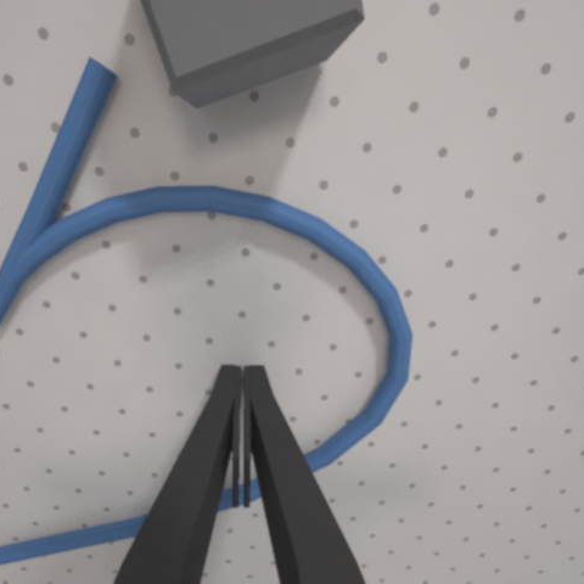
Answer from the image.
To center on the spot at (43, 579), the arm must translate left.
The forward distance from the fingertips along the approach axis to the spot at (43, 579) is 5 millimetres.
